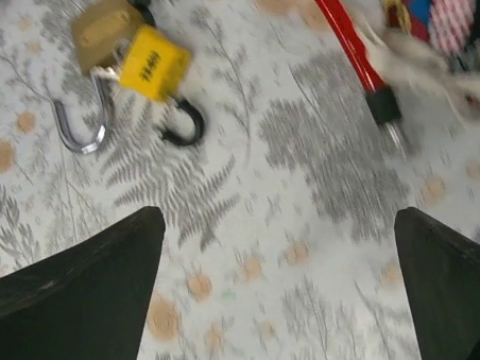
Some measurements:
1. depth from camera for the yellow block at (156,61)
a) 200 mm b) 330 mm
b)
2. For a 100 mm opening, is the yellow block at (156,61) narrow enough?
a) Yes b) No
a)
